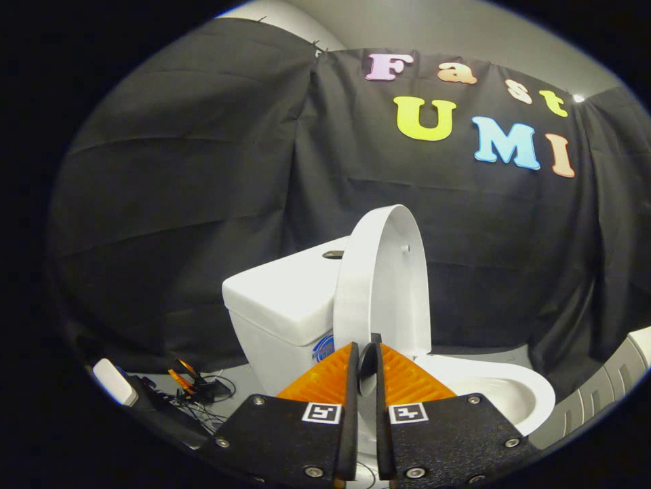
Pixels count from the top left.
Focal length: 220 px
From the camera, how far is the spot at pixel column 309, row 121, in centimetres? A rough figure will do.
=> Roughly 105cm.
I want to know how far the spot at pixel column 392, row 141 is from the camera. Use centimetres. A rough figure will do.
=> Its depth is about 94cm.
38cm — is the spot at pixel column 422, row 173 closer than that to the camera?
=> no
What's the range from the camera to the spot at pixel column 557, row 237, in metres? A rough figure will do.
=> It's 0.61m away.
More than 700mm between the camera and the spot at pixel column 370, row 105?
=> yes
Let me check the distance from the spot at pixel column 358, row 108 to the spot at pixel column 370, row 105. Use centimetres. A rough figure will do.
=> It's about 7cm.
